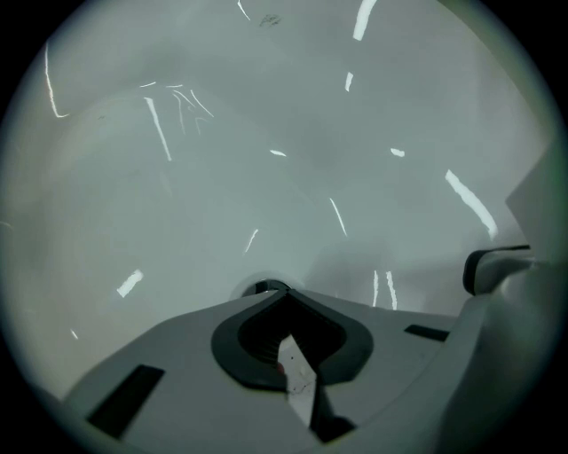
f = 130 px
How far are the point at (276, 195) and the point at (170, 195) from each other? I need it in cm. 13.9
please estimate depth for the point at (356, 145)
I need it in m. 0.166
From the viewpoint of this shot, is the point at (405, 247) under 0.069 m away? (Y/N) N
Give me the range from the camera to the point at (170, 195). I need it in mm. 140
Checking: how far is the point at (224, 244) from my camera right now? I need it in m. 0.151
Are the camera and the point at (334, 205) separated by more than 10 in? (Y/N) N
